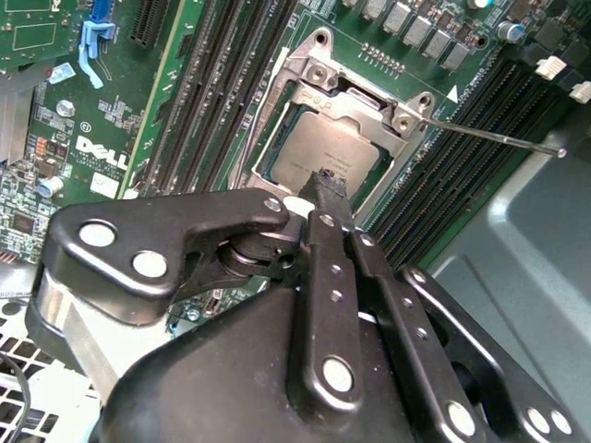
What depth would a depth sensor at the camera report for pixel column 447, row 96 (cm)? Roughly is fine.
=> 17 centimetres
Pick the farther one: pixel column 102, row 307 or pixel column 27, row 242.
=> Pixel column 27, row 242
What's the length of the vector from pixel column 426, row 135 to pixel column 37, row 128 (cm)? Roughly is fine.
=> 19 centimetres
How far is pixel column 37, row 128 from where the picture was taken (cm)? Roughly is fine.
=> 18 centimetres
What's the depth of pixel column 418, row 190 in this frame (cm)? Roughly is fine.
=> 19 centimetres
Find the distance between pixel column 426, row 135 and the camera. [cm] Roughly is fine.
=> 18 centimetres
